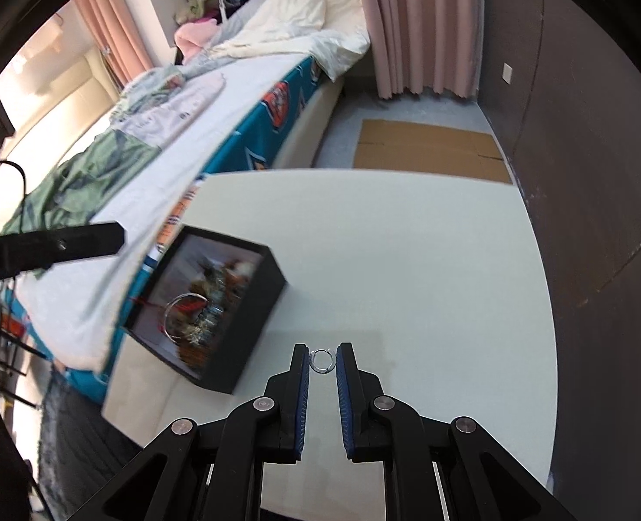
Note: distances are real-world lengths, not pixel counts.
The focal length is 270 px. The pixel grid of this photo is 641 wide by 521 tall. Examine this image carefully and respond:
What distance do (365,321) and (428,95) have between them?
1.71 m

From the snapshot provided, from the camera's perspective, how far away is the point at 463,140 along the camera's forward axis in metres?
1.06

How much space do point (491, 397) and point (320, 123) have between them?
104.8 centimetres

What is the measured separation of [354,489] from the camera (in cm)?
14.0

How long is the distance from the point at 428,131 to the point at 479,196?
106.7 cm

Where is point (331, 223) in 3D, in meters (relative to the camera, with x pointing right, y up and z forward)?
(0.012, 0.039, 0.282)

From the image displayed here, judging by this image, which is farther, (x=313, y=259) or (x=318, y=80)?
(x=318, y=80)

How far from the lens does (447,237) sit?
0.25m

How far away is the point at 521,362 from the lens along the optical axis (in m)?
0.17

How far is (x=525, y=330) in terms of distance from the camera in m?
0.18

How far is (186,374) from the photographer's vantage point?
0.513ft

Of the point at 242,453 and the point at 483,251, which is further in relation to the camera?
the point at 483,251

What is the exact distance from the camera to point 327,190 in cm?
31.2

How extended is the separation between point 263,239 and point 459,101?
5.551ft

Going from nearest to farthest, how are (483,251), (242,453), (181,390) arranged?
(242,453), (181,390), (483,251)

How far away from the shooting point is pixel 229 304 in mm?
192

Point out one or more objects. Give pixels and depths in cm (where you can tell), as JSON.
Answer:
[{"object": "bed", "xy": [179, 153], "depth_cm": 45.2}, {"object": "small silver ring", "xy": [323, 361]}]

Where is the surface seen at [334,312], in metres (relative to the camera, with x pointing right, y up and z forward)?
(0.012, -0.044, 0.226)
